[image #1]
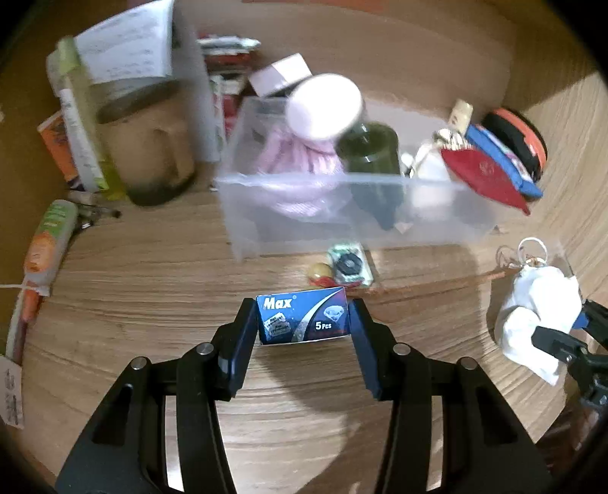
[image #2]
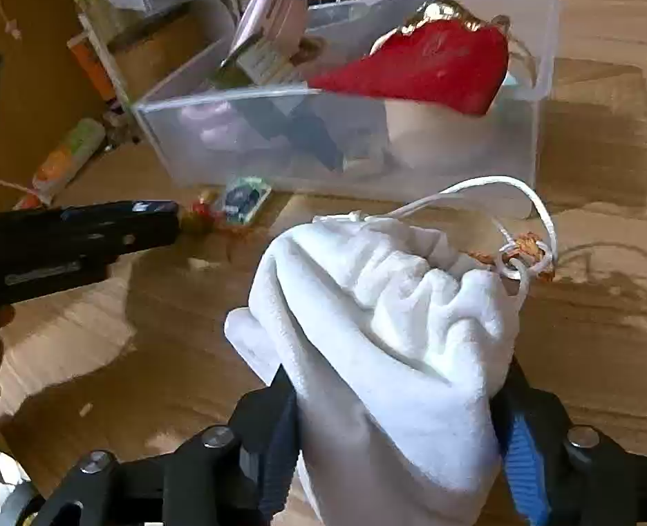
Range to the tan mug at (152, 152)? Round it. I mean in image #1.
About 6 inches.
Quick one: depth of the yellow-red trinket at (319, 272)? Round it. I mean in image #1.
About 6 inches.
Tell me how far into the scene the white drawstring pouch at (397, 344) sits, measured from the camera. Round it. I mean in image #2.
About 4 inches.
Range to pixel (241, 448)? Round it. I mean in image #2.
About 3 inches.
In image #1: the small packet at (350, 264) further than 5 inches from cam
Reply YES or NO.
YES.
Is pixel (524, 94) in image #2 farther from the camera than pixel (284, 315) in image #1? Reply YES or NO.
YES.
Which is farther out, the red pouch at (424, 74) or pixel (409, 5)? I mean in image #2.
Pixel (409, 5).
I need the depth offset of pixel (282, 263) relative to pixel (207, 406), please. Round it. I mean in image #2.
About -3 inches.
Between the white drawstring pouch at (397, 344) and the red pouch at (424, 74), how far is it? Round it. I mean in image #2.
About 4 inches.
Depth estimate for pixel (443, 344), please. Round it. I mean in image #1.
About 5 inches.
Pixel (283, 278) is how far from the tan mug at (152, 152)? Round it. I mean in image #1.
About 6 inches.
